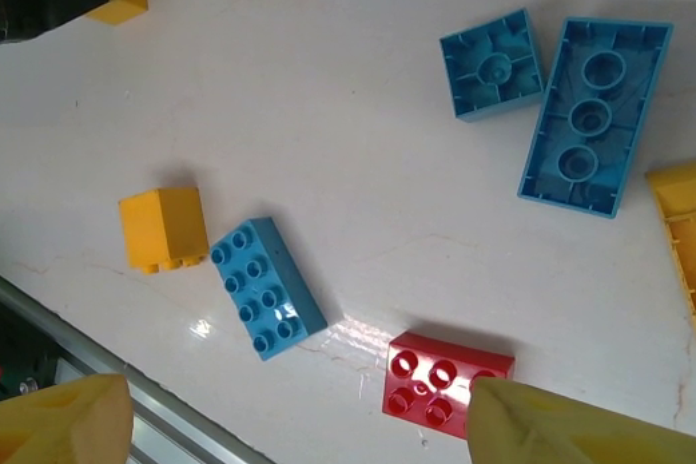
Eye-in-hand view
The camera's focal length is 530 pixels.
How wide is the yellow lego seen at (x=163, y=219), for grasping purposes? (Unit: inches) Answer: 1.7 in
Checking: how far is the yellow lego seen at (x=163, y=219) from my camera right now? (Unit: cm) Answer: 27.1 cm
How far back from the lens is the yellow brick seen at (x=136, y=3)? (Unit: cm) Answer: 30.6 cm
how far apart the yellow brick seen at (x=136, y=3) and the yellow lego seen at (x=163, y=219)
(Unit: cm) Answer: 13.3 cm
